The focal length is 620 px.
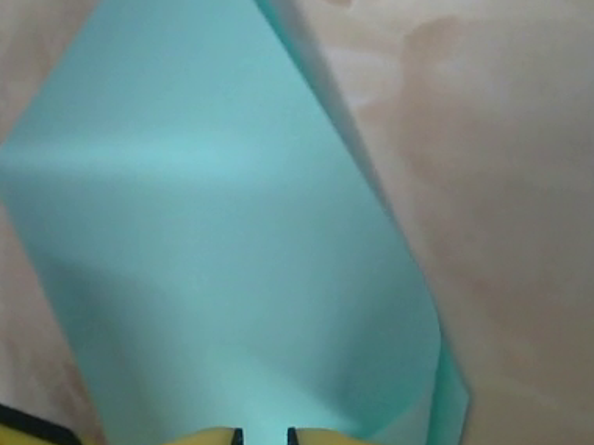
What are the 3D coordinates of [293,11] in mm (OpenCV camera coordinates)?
(-1, -35, 102)

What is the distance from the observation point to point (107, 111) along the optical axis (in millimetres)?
134

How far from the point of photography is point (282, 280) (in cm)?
10.7

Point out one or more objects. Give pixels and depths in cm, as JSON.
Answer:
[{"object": "teal paper sheet", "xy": [218, 250], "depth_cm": 11.6}]

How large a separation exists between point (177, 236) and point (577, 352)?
0.076 meters

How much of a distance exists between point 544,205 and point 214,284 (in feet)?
0.205

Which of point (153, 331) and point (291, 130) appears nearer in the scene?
point (291, 130)

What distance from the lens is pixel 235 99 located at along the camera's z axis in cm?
11.1

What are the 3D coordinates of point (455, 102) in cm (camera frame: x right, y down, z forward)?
(2.2, -1.6, 8.5)

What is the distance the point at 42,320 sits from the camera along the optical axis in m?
0.166

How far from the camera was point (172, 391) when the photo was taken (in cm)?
12.9

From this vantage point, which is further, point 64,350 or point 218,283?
point 64,350

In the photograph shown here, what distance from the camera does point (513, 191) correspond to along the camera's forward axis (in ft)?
0.267

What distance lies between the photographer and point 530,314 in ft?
0.267

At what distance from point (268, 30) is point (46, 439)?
0.102 meters

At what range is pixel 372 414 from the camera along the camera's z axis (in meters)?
0.097

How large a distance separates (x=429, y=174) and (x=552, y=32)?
0.94 inches

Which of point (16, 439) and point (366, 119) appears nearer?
point (366, 119)
